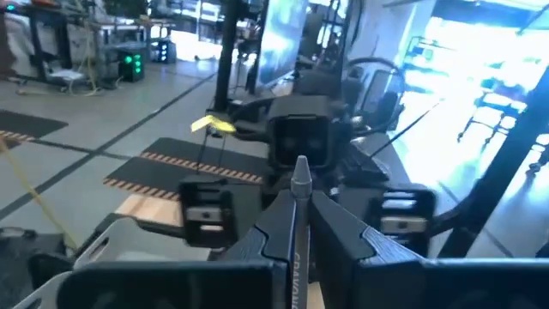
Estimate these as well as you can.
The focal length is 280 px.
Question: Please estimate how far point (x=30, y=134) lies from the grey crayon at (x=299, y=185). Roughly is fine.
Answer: 11 ft

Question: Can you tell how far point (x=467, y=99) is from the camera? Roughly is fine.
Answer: 15 ft

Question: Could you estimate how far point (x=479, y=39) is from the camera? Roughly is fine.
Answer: 14 ft

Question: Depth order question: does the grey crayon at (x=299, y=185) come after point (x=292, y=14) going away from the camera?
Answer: no

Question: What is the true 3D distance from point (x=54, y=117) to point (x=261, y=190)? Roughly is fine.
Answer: 12 ft

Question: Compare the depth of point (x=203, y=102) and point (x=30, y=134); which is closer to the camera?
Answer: point (x=30, y=134)

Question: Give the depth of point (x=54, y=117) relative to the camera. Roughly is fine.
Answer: 10 ft

